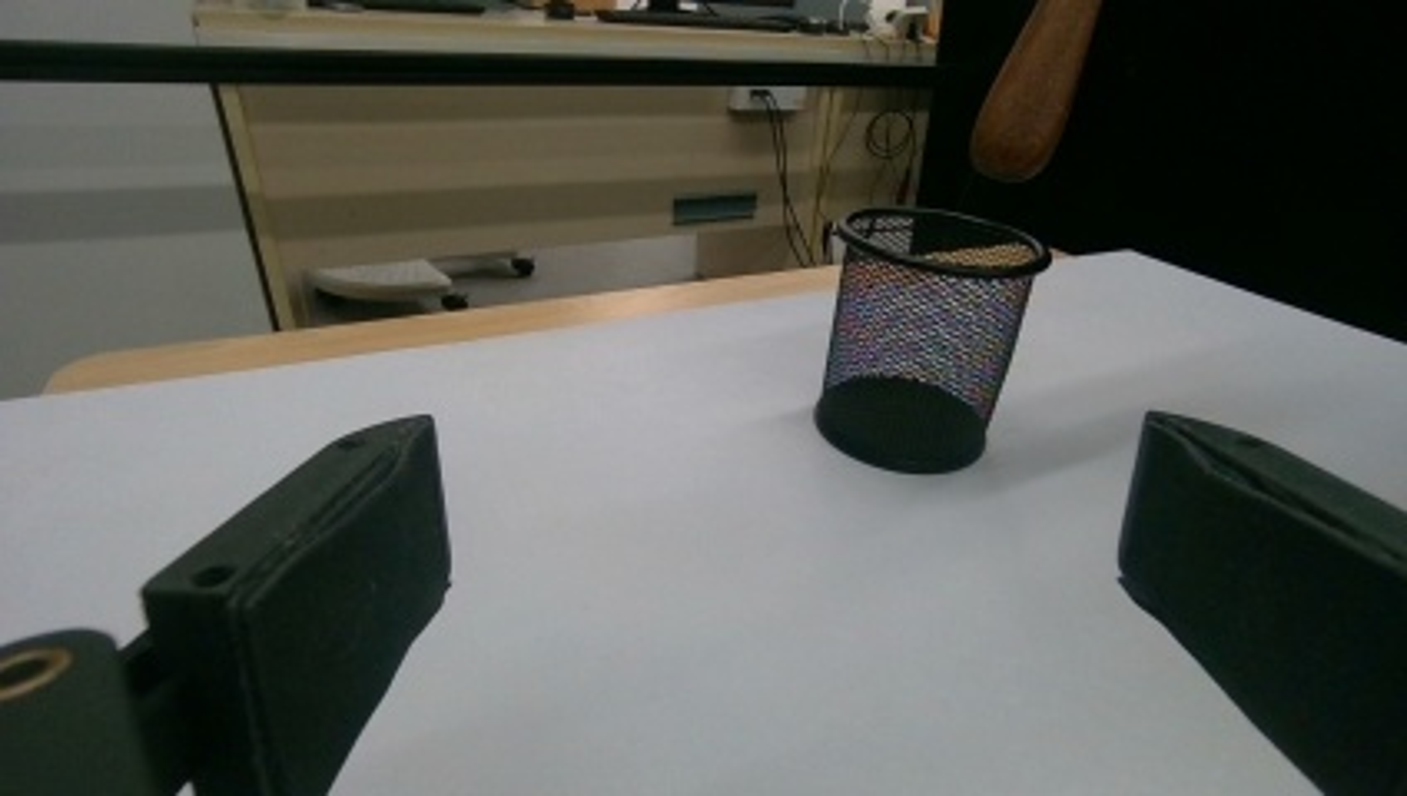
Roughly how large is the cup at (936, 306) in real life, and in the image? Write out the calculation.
Actual span ≈ 12.4 cm
Edges: (912, 472), (950, 213)
Span in the image = √((950 - 912)² + (472 - 213)²) = 262 px
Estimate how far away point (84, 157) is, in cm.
106.0
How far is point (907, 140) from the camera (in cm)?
174.9
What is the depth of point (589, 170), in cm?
146.6
